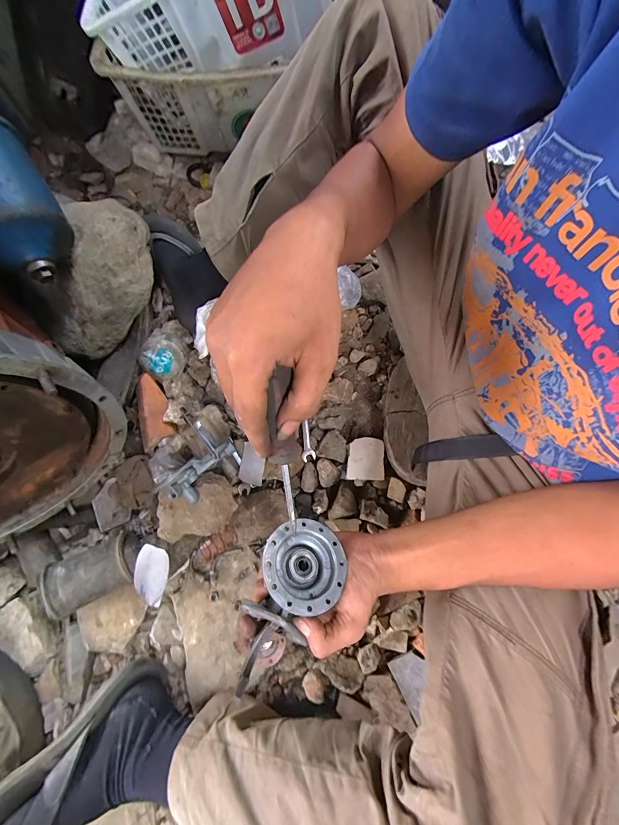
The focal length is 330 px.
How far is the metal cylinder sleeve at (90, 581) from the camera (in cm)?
50.8
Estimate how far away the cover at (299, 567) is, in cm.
30.6
